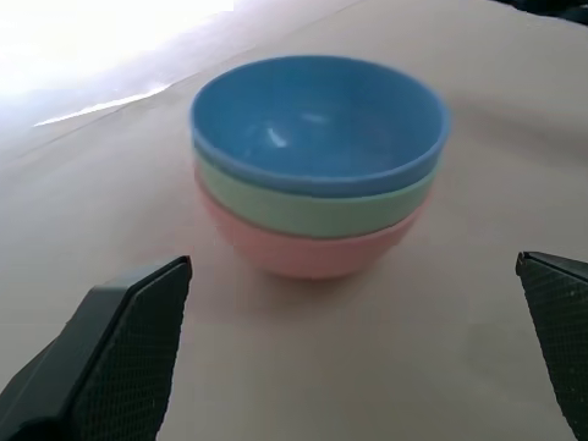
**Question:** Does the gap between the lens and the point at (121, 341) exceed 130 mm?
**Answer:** No.

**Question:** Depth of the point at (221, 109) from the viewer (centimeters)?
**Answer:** I'd say 26.2 cm.

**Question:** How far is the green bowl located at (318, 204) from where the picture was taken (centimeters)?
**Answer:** Roughly 20.0 cm from the viewpoint.

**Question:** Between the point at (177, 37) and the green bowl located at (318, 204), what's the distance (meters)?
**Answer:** Around 0.369 m.

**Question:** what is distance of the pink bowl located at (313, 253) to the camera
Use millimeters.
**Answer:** The pink bowl located at (313, 253) sits about 218 mm away.

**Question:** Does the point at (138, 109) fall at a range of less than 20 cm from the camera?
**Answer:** No.

